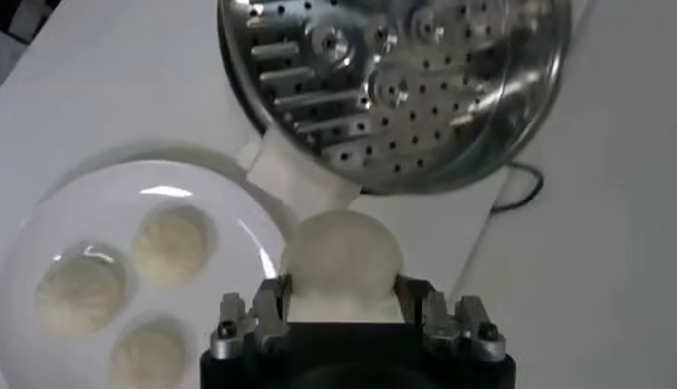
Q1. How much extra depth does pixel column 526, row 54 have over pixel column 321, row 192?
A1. About 3.1 in.

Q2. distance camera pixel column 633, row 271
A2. Looks like 25.3 in.

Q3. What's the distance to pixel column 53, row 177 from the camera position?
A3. I'd say 16.3 in.

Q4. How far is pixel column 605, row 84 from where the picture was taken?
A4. Pixel column 605, row 84 sits about 24.8 in away.

